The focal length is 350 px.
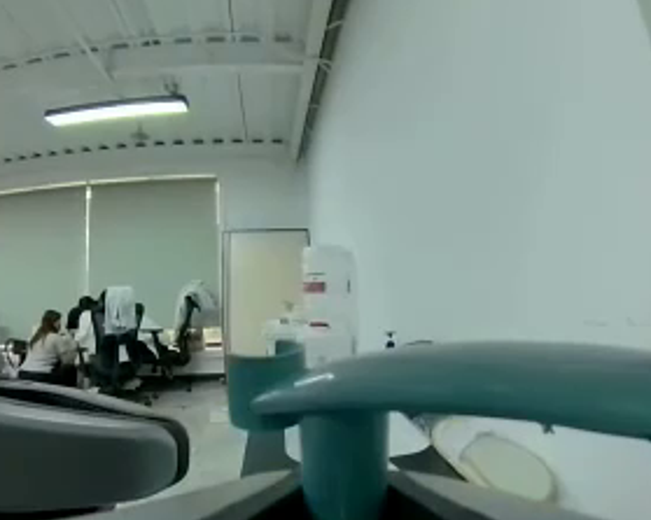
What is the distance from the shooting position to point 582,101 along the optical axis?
0.41 m

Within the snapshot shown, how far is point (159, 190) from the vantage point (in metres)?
4.20

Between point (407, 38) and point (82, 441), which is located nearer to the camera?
point (82, 441)

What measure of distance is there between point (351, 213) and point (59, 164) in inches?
170.84

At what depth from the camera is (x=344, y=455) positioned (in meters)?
0.07

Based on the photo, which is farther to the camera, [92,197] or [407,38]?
[92,197]

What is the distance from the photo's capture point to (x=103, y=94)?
9.605 ft

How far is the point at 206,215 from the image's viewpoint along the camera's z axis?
13.940ft

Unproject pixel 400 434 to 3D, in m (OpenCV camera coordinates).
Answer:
(0.164, 0.387, 0.707)

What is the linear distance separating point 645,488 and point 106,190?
514.7cm

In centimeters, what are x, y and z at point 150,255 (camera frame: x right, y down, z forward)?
(-215.8, -8.1, 411.3)

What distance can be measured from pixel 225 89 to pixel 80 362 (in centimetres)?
302.3

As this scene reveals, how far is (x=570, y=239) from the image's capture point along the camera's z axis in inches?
17.66

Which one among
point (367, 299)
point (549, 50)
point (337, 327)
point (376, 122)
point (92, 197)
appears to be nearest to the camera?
point (549, 50)

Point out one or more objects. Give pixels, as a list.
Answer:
- crossbar (528,385)

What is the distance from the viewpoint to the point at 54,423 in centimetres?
8.6

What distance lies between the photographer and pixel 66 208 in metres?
4.04

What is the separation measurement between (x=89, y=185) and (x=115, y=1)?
9.232ft
